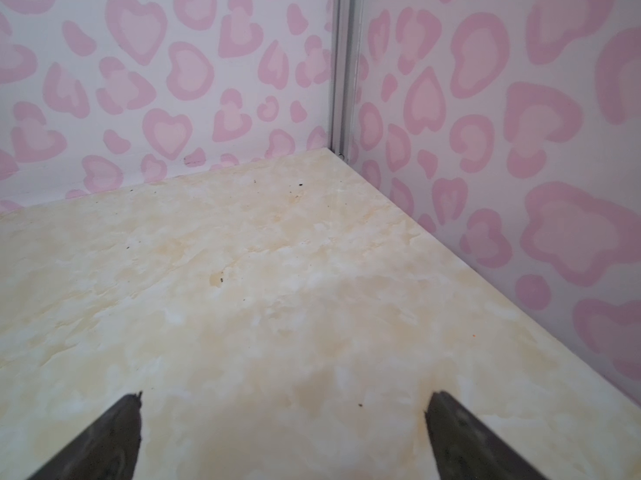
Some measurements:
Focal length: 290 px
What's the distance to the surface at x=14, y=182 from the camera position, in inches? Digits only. 14.9
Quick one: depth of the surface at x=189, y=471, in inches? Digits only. 6.5
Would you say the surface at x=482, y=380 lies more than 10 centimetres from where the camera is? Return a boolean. True
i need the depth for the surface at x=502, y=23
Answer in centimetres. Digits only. 30.1
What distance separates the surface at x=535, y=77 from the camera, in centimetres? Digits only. 28.8
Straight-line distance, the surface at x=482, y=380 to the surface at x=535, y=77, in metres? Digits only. 0.248
